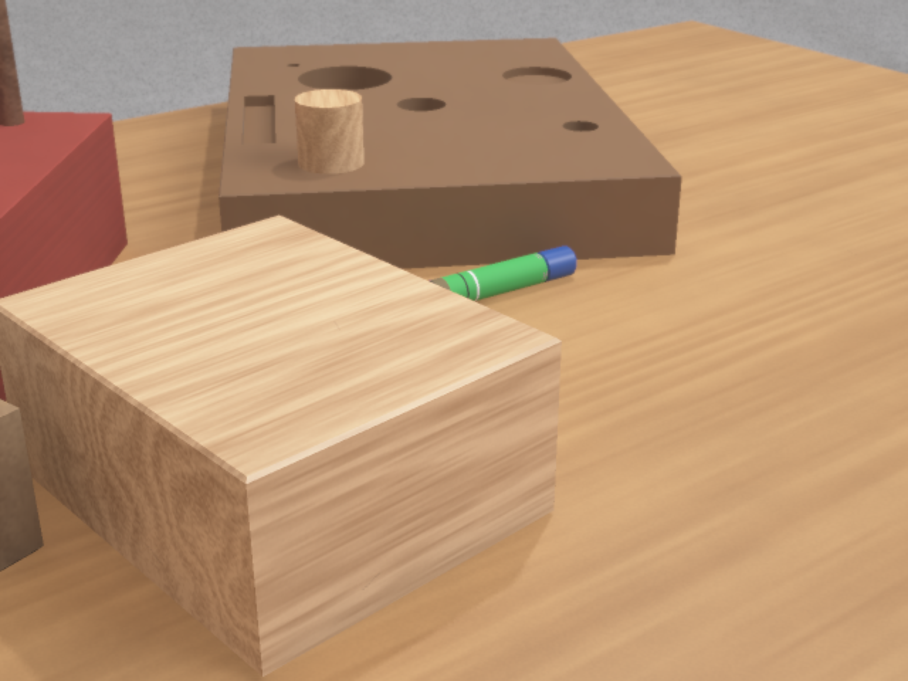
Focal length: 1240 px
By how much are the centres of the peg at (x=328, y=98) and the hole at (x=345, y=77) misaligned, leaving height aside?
approx. 11 centimetres
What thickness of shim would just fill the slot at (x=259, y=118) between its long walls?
approx. 1 centimetre
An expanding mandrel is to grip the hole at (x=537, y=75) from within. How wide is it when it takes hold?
approx. 3 centimetres
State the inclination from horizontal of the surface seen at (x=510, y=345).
approx. 0°
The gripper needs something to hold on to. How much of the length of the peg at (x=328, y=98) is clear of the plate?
approx. 2 centimetres
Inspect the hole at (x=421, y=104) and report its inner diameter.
approx. 2 centimetres
